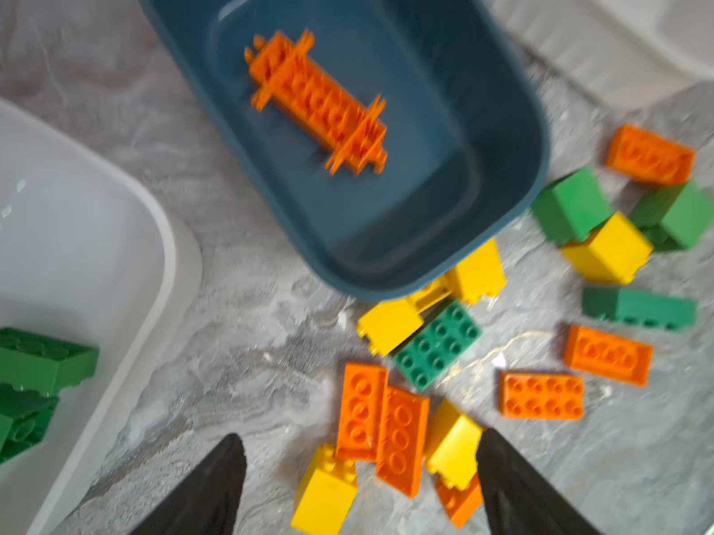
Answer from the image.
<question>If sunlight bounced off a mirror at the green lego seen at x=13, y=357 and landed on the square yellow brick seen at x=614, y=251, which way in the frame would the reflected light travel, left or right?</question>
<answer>right</answer>
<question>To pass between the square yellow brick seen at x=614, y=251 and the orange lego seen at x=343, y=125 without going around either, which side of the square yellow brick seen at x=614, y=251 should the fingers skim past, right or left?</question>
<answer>left</answer>
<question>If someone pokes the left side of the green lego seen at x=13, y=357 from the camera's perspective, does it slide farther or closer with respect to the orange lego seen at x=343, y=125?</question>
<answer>closer</answer>
